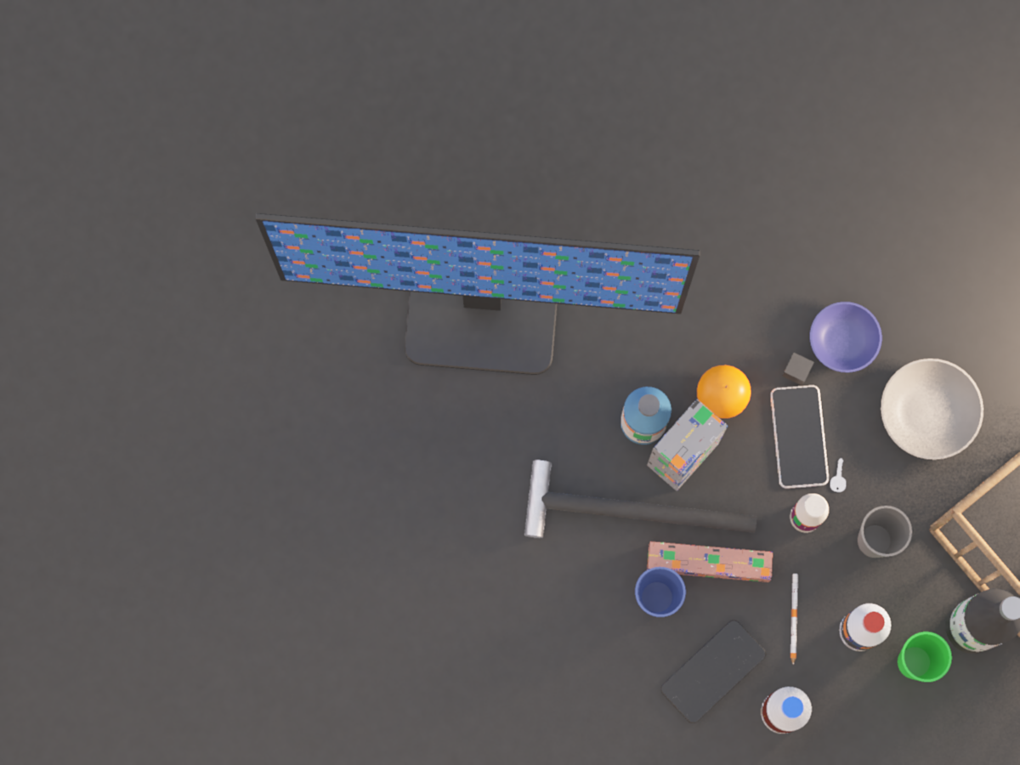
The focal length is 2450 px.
The key @ (838, 479) appears at a camera distance of 11.8 feet.
The distance from the camera to the cup @ (660, 592) is 11.7 feet.
The distance between the lens and the spot at pixel (988, 456) is 11.8 feet.
The picture puts the bottle @ (645, 415) at a depth of 11.4 feet.
Measured point to point, the cup @ (660, 592) and the key @ (838, 479) are 1.0 feet apart.
Measured point to point, the bottle @ (645, 415) and the spot at pixel (948, 443) are 1.5 feet apart.
Taking depth into account, the spot at pixel (769, 567) and the spot at pixel (984, 23) are 3.0 feet apart.
